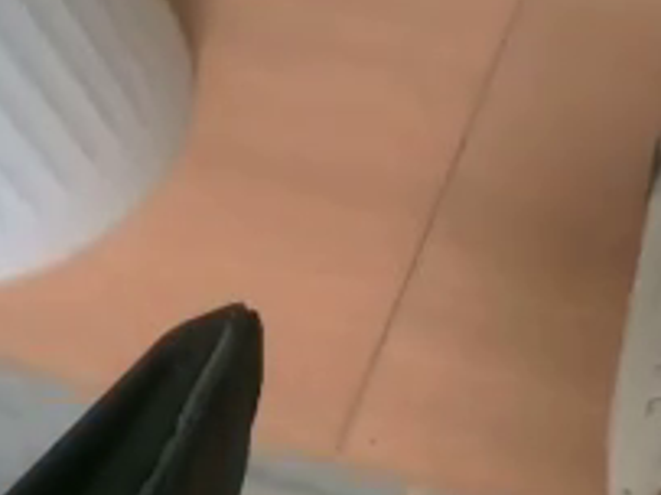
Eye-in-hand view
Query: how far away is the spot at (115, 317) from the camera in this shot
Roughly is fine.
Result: The camera is 42 cm from the spot at (115, 317).
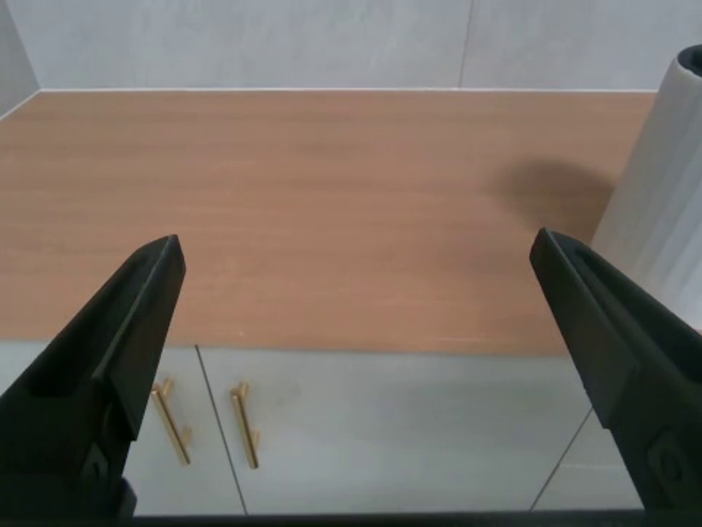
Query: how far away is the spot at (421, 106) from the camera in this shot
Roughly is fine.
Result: The camera is 81 cm from the spot at (421, 106).
